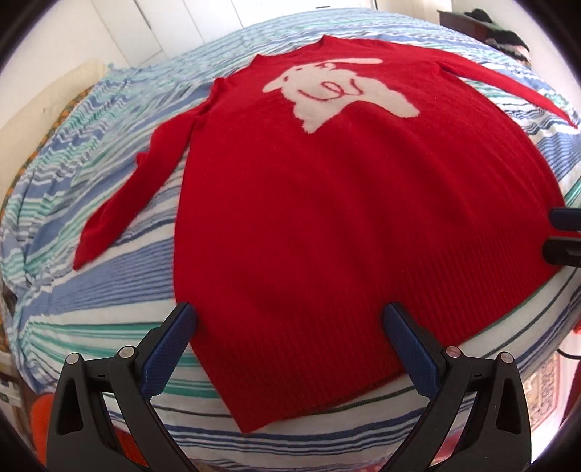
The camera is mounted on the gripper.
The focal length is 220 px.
From the camera, pixel (267,253) is more distant than pixel (410,279) by 0.026 metres.
From the camera, pixel (146,164) is more distant than pixel (314,318) by 0.089 metres.
From the camera, pixel (274,190) is more distant than pixel (396,272) by 0.044 metres.
Pixel (386,104) is at a depth of 0.164 metres.
The Euclidean distance from pixel (274,190) to pixel (396,272) measures 0.089 metres.
